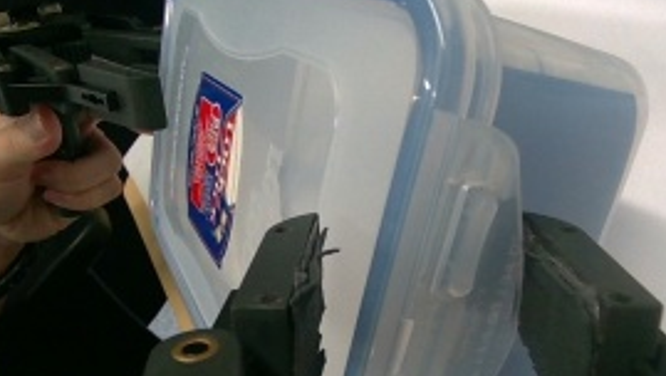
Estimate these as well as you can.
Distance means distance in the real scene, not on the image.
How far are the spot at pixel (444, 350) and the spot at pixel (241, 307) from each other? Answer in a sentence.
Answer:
The distance from the spot at pixel (444, 350) to the spot at pixel (241, 307) is 4.0 centimeters.
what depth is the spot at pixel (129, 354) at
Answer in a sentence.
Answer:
The distance from the camera to the spot at pixel (129, 354) comes out to 49.8 centimeters.
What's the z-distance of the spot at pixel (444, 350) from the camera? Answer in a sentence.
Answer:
As far as I can tell, the spot at pixel (444, 350) is 9.1 centimeters from the camera.
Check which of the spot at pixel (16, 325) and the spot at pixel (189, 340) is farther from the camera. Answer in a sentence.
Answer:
Depth comparison of the spot at pixel (16, 325) and the spot at pixel (189, 340): the farther is the spot at pixel (16, 325).
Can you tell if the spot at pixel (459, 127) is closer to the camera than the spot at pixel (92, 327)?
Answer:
yes
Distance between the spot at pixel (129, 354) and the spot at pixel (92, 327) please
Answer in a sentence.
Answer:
Going straight from the spot at pixel (129, 354) to the spot at pixel (92, 327) covers 5.0 centimeters.
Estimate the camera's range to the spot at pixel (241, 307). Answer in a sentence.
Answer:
The depth of the spot at pixel (241, 307) is 6.8 centimeters.
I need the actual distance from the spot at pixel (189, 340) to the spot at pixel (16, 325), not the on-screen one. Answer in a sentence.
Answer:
The spot at pixel (189, 340) and the spot at pixel (16, 325) are 43.0 centimeters apart.
